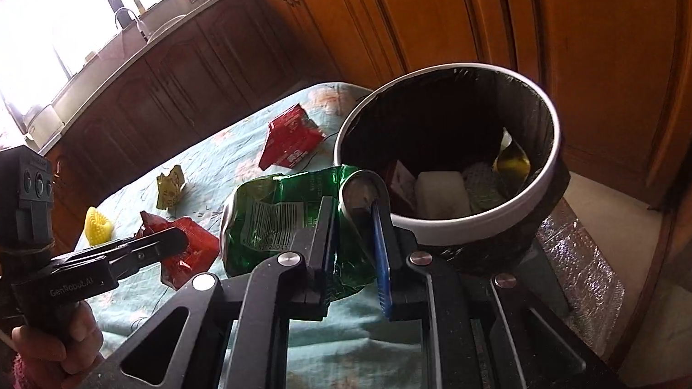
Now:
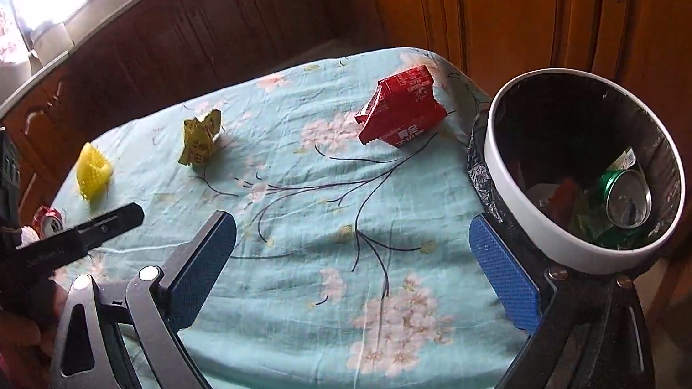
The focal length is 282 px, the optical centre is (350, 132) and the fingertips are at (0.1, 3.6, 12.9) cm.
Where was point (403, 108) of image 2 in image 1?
[286, 139]
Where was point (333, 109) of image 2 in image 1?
[256, 149]
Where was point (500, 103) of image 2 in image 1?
[354, 119]
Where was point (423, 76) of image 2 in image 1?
[295, 111]
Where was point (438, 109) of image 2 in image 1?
[312, 134]
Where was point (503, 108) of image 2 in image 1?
[356, 122]
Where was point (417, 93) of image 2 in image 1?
[290, 126]
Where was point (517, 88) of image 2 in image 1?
[375, 100]
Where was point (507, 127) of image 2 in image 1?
[364, 137]
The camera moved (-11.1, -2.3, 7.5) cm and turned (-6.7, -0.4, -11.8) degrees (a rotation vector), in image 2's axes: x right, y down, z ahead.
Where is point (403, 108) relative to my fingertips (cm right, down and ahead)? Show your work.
Match in image 1: (286, 139)
Lens distortion: small
Corrected for the turn = (286, 139) rotated by (6.7, 0.4, 11.8) degrees = (291, 93)
Shift in x = 291 - 403 = -112 px
Pixels from centre = 291 - 350 = -59 px
Depth = (focal length * move right - pixels from centre * move ahead) / shift = (282 * (-11.1) - (-59) * 7.5) / (-112) = (-3130.2 - (-442.5)) / (-112) = -2687.7 / (-112) = 24.0 cm
Right of the camera ≈ 4.7 cm
Down from the camera ≈ -2.1 cm
Offset = (right, down, depth) - fingertips = (4.7, -2.1, 24.0) - (0.1, 3.6, 12.9) = (4.6, -5.7, 11.1) cm
Between the fingers? no
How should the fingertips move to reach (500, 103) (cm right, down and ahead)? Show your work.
Match in image 1: (354, 119)
Lens distortion: too large to triangulate
Depth by eye ≈ 21.0 cm
Right of the camera ≈ 12.5 cm
Down from the camera ≈ -2.4 cm
Offset = (right, down, depth) - fingertips = (12.5, -2.4, 21.0) - (0.1, 3.6, 12.9) = (12.4, -6.0, 8.1) cm
Between the fingers? no
